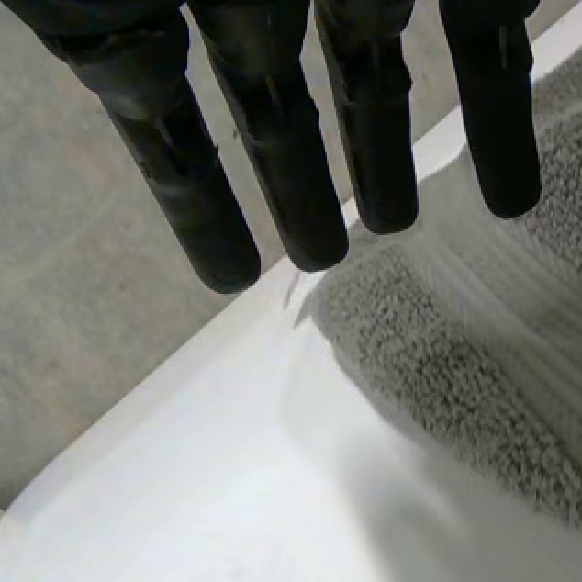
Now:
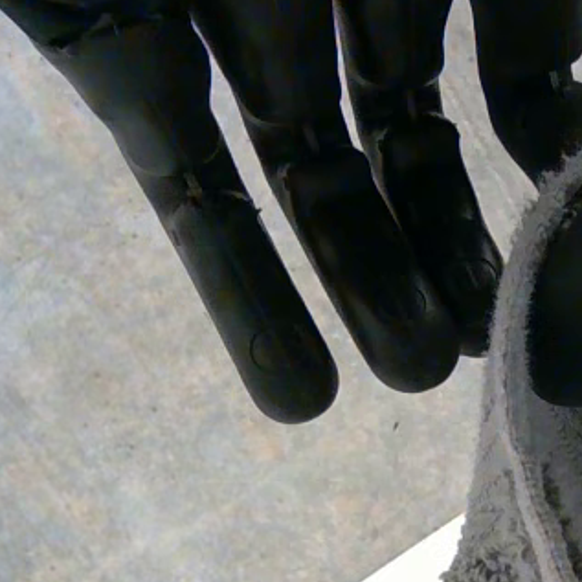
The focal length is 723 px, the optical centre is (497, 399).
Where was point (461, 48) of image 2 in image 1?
out of view
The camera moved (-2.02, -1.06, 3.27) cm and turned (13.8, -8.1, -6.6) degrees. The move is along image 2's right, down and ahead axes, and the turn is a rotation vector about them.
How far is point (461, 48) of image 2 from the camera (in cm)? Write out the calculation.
Same point in image 1: out of view, so can't triangulate
Depth by eye ≈ 64.0 cm
